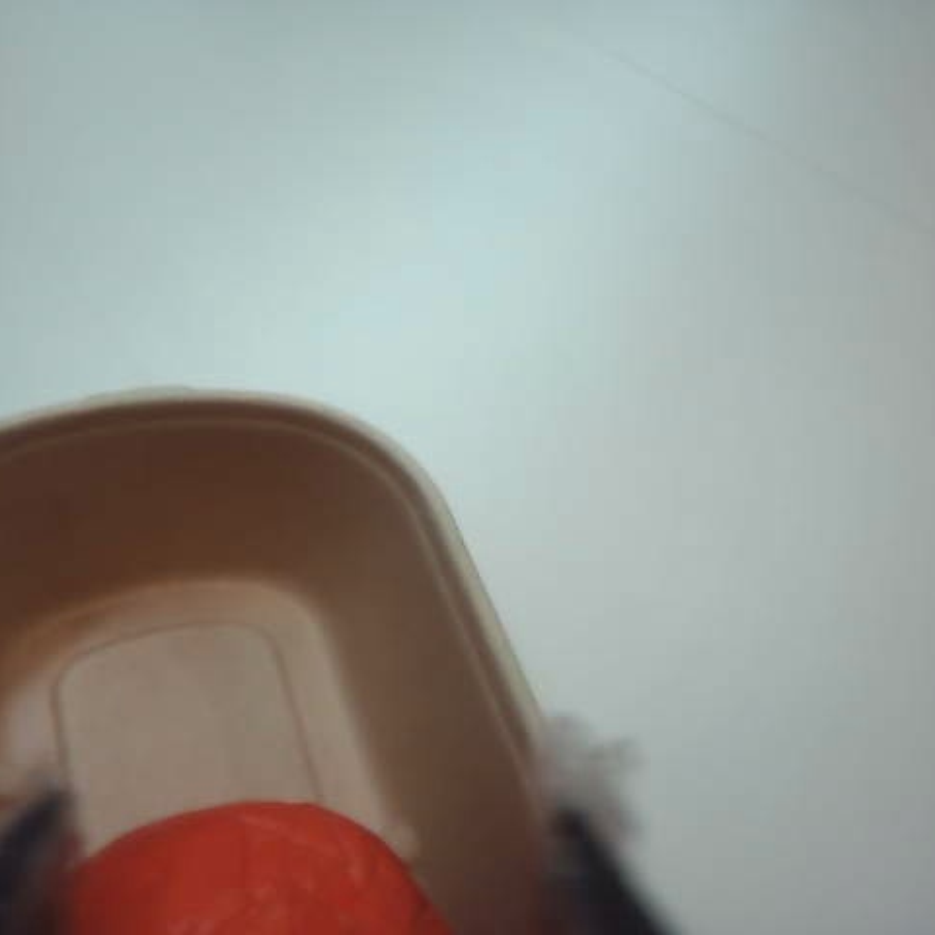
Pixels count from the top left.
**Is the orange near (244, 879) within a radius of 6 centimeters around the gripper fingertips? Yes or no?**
yes

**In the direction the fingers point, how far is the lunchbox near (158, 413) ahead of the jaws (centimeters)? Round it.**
11 centimeters

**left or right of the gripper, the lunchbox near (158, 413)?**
left

